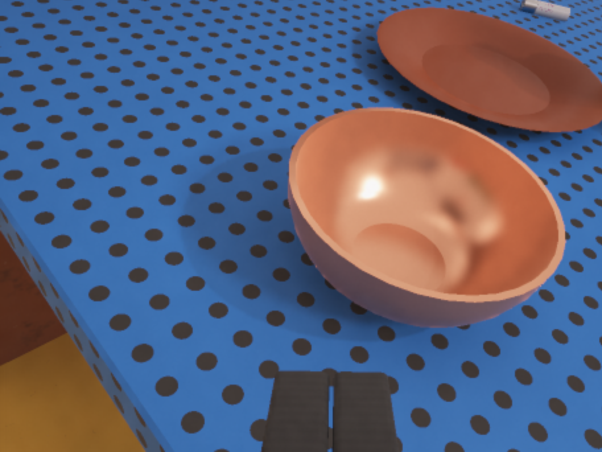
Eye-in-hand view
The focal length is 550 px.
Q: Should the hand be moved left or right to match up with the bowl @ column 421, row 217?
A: Right
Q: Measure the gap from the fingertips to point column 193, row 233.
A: ~6.7 inches
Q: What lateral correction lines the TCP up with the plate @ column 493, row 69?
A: Right by 5.1 inches
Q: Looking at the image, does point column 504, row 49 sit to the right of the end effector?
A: Yes
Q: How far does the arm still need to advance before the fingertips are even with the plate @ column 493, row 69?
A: ~14.7 inches
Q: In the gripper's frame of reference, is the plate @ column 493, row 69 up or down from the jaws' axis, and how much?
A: Up by 1.7 inches
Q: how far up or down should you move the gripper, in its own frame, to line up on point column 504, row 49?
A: Up by 2.3 inches
